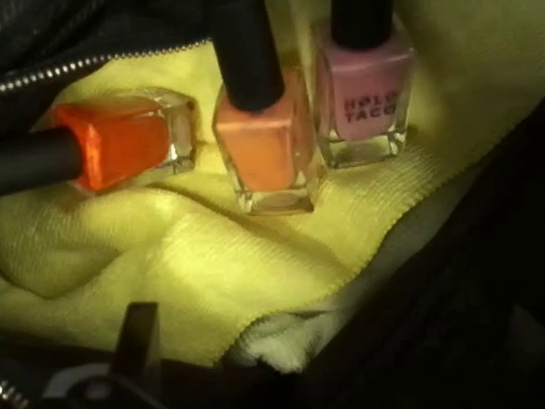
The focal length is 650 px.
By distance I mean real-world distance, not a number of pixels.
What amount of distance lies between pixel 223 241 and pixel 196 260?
0.012m

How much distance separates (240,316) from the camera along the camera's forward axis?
23.2 cm

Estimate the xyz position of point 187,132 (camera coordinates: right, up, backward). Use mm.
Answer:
(-30, 25, -226)

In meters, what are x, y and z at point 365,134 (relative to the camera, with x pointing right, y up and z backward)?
(0.030, 0.022, -0.214)

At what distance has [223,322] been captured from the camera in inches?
9.10

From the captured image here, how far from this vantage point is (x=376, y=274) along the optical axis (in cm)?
23.4

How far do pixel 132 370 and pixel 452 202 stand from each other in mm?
137

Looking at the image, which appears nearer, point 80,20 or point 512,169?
point 80,20

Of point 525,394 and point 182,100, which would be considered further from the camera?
point 182,100

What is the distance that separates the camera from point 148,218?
235 millimetres

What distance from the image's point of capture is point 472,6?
0.663 ft

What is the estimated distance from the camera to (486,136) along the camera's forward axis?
0.216 m

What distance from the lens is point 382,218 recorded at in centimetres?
22.9

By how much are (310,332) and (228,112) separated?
9.1cm

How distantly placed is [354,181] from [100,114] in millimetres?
89

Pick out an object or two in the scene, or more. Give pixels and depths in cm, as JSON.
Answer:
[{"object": "red-orange bottle", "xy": [125, 145], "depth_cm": 21.1}, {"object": "mauve bottle", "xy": [364, 93], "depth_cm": 20.2}, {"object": "peach bottle", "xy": [263, 147], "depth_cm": 20.2}]

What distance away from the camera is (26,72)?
0.563 feet
